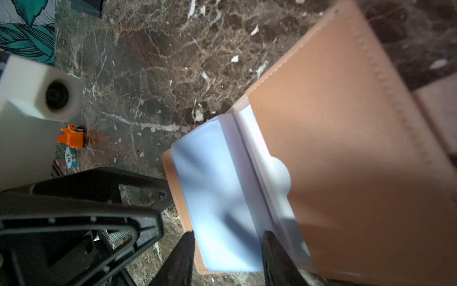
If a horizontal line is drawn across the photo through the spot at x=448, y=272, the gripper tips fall above it.
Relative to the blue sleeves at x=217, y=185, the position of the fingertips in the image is lower.
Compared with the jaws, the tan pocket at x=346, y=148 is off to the right.
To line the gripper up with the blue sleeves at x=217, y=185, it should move 5 millimeters to the left and 17 millimeters up.
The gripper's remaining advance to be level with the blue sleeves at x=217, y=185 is 26 millimeters.
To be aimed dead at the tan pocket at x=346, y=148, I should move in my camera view up.
